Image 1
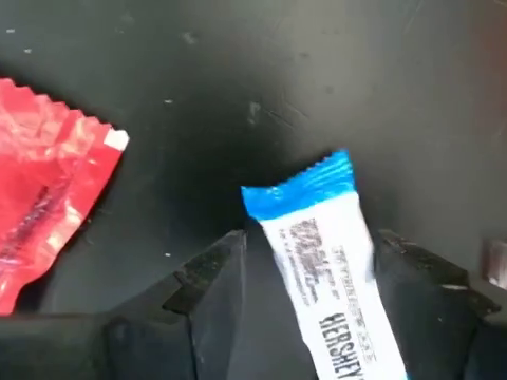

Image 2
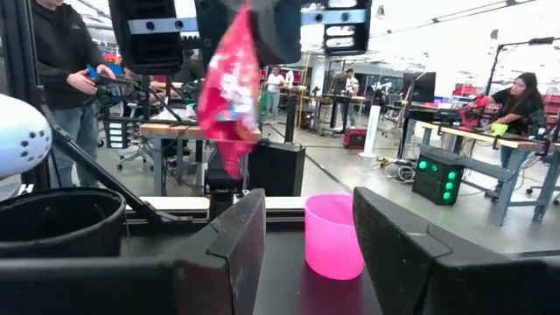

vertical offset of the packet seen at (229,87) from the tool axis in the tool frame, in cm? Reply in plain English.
Around 4.1cm up, I think.
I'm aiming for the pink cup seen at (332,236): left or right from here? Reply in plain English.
The answer is right.
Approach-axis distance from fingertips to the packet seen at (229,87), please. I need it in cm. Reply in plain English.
Approximately 1.5cm.
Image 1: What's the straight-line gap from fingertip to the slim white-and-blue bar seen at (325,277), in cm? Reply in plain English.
It measures 1.1cm.
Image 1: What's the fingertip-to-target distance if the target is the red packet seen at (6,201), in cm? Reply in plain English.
Close to 8.5cm.
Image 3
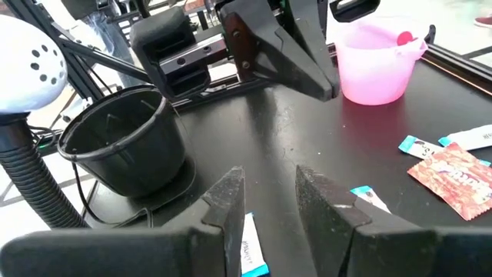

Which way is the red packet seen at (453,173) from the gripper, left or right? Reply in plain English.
Hmm, right.
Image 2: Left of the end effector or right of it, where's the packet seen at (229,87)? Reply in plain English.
Should be left.
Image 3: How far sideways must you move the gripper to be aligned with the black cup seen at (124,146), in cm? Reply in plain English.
It's 17.6cm to the left.
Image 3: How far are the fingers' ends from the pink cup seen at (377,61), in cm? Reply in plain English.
It's 37.3cm.
